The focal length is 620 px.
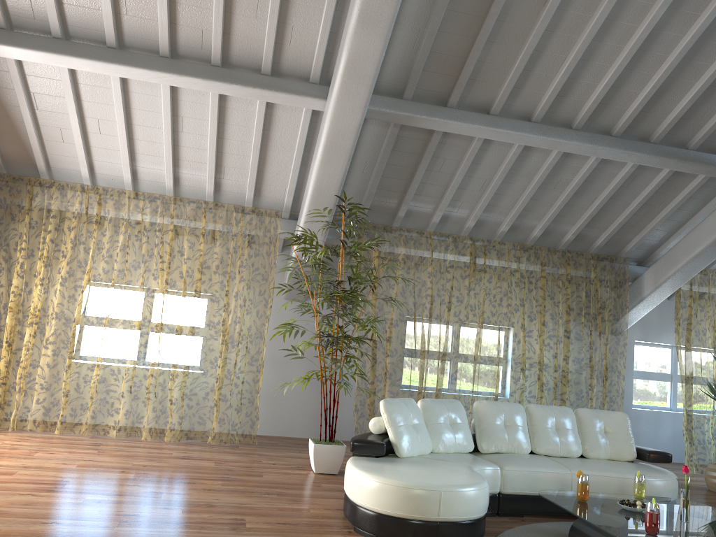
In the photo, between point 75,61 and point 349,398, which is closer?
point 75,61

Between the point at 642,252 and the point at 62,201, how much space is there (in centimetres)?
1242

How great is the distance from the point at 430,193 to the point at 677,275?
10.1ft

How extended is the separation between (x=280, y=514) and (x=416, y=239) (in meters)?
9.13

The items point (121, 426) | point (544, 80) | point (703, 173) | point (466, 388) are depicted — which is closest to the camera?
point (544, 80)

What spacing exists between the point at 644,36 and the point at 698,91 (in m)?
0.93

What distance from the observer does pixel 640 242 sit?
7571mm

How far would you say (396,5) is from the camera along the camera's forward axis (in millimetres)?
4305

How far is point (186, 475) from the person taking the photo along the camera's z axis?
4.95m

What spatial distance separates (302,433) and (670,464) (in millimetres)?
4942

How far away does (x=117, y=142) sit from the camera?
6.20 meters

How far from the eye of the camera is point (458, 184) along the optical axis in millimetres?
6654

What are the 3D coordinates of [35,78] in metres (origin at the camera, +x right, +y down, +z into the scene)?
(-2.88, -1.69, 5.53)

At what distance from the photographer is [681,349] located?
520 inches

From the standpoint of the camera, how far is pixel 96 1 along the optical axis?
4.89 metres

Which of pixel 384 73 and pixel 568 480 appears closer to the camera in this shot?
pixel 568 480

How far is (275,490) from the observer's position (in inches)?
187

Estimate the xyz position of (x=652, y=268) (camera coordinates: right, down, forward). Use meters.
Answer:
(3.60, 0.00, 7.58)

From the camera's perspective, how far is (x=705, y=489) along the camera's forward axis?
6580mm

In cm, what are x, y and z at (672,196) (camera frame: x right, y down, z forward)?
(353, -80, 695)

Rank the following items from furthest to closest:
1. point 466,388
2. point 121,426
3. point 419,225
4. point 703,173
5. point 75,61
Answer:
1. point 121,426
2. point 466,388
3. point 419,225
4. point 703,173
5. point 75,61

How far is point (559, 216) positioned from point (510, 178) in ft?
3.17

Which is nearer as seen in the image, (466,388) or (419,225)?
(419,225)
